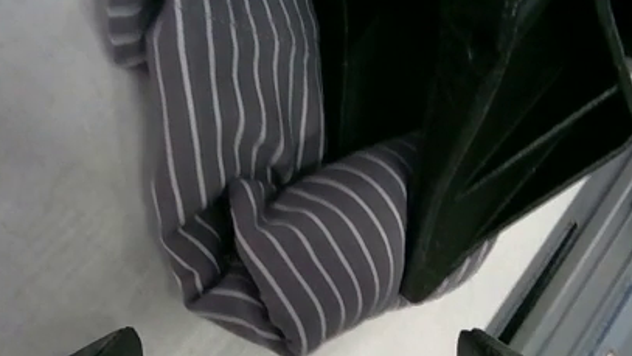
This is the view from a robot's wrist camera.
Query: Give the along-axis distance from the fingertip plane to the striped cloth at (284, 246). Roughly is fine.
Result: Looks like 0.02 m.
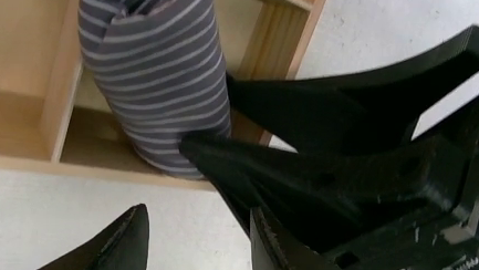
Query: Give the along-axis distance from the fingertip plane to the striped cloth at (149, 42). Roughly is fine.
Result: Looks like 0.06 m.
